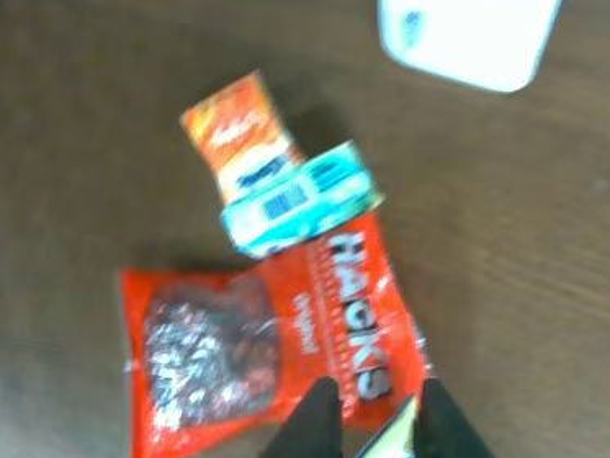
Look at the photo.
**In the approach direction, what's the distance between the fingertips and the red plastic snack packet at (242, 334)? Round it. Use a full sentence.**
The approach-axis offset between the TCP and the red plastic snack packet at (242, 334) is 15 centimetres.

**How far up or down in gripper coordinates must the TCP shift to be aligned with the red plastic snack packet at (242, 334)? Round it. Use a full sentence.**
The TCP, moving up or down in the gripper frame to center on the red plastic snack packet at (242, 334), needs to go 10 centimetres down.

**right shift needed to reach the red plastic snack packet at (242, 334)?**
no

